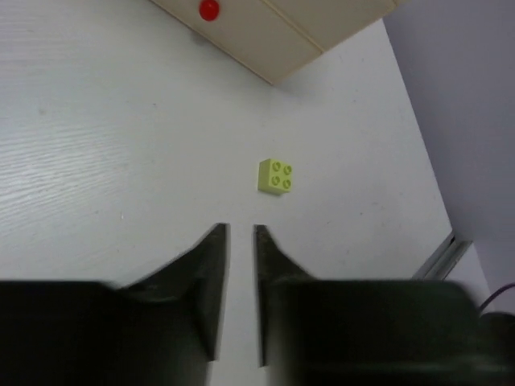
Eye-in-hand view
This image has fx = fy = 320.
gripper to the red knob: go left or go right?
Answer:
left
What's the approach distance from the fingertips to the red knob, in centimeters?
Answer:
23.4 cm
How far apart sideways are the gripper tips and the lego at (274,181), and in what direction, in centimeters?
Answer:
right 2.9 cm
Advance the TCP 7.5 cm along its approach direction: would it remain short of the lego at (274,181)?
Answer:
yes
